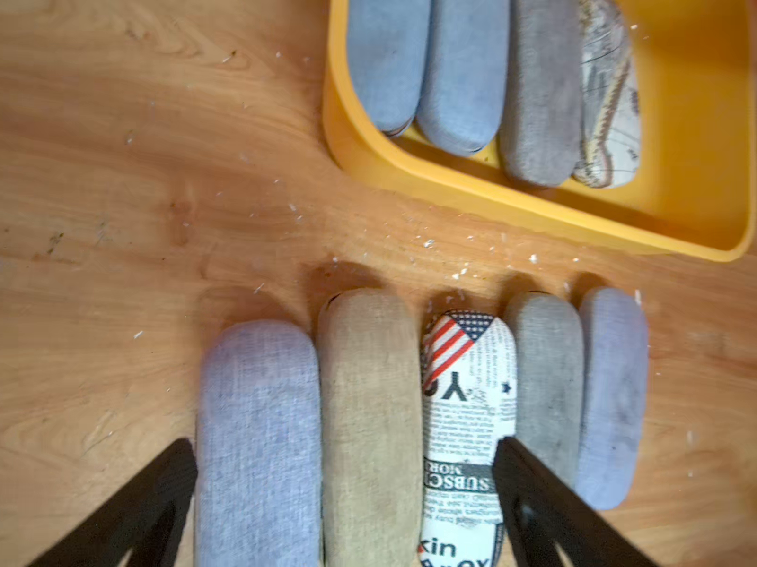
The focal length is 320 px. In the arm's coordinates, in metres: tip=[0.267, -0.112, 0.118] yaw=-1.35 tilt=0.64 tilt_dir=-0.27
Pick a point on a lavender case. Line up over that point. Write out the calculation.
Lavender case: at (260, 442)
Where the gripper would land: (292, 391)
Gap right in the picture ≈ -0.015 m
Gap up in the picture ≈ -0.022 m
Picture right, in the arm's axes = (cos(yaw), sin(yaw)) = (cos(-1.35), sin(-1.35)) = (0.219, -0.976)
Picture up, in the arm's axes = (-sin(yaw), cos(yaw)) = (0.976, 0.219)
Move = gap right × picture right + gap up × picture up = -0.015 × (0.219, -0.976) + (-0.022) × (0.976, 0.219) = (-0.025, 0.010) m
New position = tip + move = (0.267, -0.112) + (-0.025, 0.010) = (0.242, -0.102) m
Length of the move = √((-0.025)² + 0.010²) = 0.027 m
Lined up before moving (within 0.02 m)? 0.027 ≥ 0.02, so no
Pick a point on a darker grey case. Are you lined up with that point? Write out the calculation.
Darker grey case: at (546, 382)
Where the gripper would land: (292, 391)
Gap right in the picture ≈ 0.174 m
Gap up in the picture ≈ -0.007 m, ignoring height (the point only appears above the landing spot because of the viewpoint)
Picture right, in the arm's axes = (cos(yaw), sin(yaw)) = (cos(-1.35), sin(-1.35)) = (0.219, -0.976)
Picture up, in the arm's axes = (-sin(yaw), cos(yaw)) = (0.976, 0.219)
Move = gap right × picture right + gap up × picture up = 0.174 × (0.219, -0.976) + (-0.007) × (0.976, 0.219) = (0.031, -0.171) m
New position = tip + move = (0.267, -0.112) + (0.031, -0.171) = (0.298, -0.283) m
Length of the move = √(0.031² + (-0.171)²) = 0.174 m
Lined up (within 0.02 m)? 0.174 ≥ 0.02, so no
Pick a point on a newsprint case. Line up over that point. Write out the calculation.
Newsprint case: at (466, 408)
Where the gripper would land: (292, 391)
Gap right in the picture ≈ 0.109 m
Gap up in the picture ≈ -0.017 m
Picture right, in the arm's axes = (cos(yaw), sin(yaw)) = (cos(-1.35), sin(-1.35)) = (0.219, -0.976)
Picture up, in the arm's axes = (-sin(yaw), cos(yaw)) = (0.976, 0.219)
Move = gap right × picture right + gap up × picture up = 0.109 × (0.219, -0.976) + (-0.017) × (0.976, 0.219) = (0.007, -0.110) m
New position = tip + move = (0.267, -0.112) + (0.007, -0.110) = (0.274, -0.222) m
Length of the move = √(0.007² + (-0.110)²) = 0.110 m
Lined up before moving (within 0.02 m)? 0.110 ≥ 0.02, so no
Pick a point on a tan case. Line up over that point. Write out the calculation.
Tan case: at (368, 417)
Where the gripper would land: (292, 391)
Gap right in the picture ≈ 0.041 m
Gap up in the picture ≈ -0.015 m
Picture right, in the arm's axes = (cos(yaw), sin(yaw)) = (cos(-1.35), sin(-1.35)) = (0.219, -0.976)
Picture up, in the arm's axes = (-sin(yaw), cos(yaw)) = (0.976, 0.219)
Move = gap right × picture right + gap up × picture up = 0.041 × (0.219, -0.976) + (-0.015) × (0.976, 0.219) = (-0.006, -0.043) m
New position = tip + move = (0.267, -0.112) + (-0.006, -0.043) = (0.261, -0.155) m
Length of the move = √((-0.006)² + (-0.043)²) = 0.043 m
Lined up before moving (within 0.02 m)? 0.043 ≥ 0.02, so no
